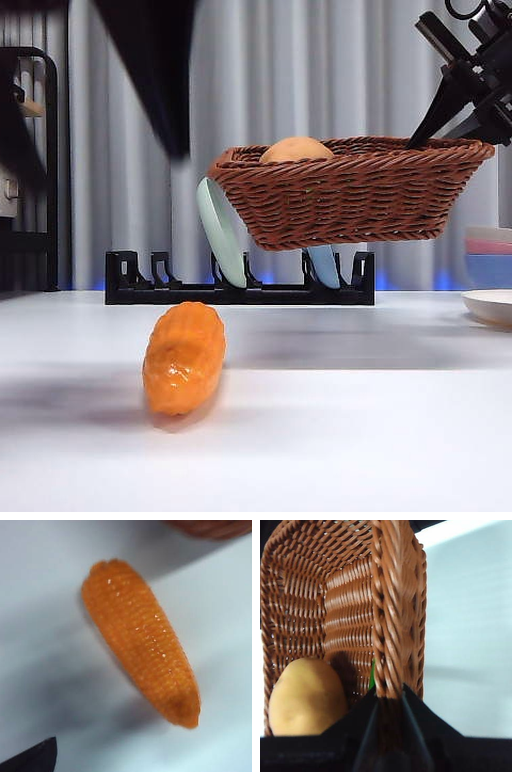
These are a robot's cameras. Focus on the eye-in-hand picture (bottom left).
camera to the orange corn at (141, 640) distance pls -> 21.4 centimeters.
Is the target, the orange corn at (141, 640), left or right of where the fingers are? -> Left.
